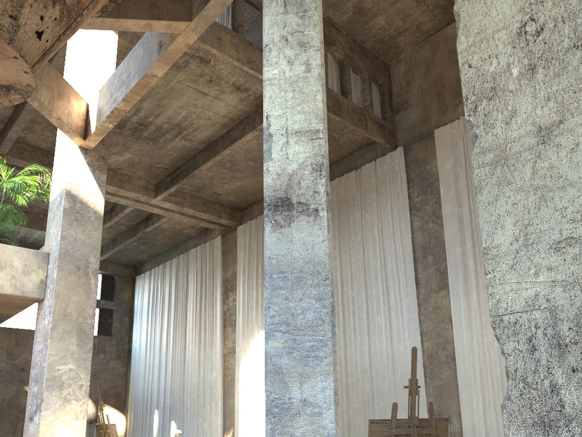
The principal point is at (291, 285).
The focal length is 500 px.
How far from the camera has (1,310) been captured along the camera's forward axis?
1046 centimetres

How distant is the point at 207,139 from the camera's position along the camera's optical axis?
1439 cm

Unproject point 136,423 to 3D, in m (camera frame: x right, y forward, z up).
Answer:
(-7.05, 22.82, -6.25)

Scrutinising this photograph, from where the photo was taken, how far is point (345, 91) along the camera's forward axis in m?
13.1

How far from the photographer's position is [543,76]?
2283 millimetres

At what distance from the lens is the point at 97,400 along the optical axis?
23.6 metres

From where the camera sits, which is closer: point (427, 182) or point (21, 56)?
point (21, 56)

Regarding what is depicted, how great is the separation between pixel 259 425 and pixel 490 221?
1492cm

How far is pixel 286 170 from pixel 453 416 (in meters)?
10.4

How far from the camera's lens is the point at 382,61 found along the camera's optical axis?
14.5 metres

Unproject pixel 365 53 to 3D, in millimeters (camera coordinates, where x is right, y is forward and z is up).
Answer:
(2085, 13936, 6475)

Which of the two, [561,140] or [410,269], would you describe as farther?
[410,269]

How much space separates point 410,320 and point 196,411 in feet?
33.3

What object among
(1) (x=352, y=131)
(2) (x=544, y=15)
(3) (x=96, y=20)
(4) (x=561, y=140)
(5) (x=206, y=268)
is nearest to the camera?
(4) (x=561, y=140)

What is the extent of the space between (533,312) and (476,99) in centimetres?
113

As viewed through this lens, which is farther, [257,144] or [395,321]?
[257,144]

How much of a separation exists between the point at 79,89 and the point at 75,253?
2.72 m

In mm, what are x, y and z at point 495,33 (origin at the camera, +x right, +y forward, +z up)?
(1024, 2504, 1263)

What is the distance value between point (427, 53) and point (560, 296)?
44.4 feet

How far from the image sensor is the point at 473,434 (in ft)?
35.7

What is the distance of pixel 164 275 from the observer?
75.6 ft

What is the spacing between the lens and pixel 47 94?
22.2 feet

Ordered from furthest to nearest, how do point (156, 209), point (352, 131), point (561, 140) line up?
point (156, 209) → point (352, 131) → point (561, 140)
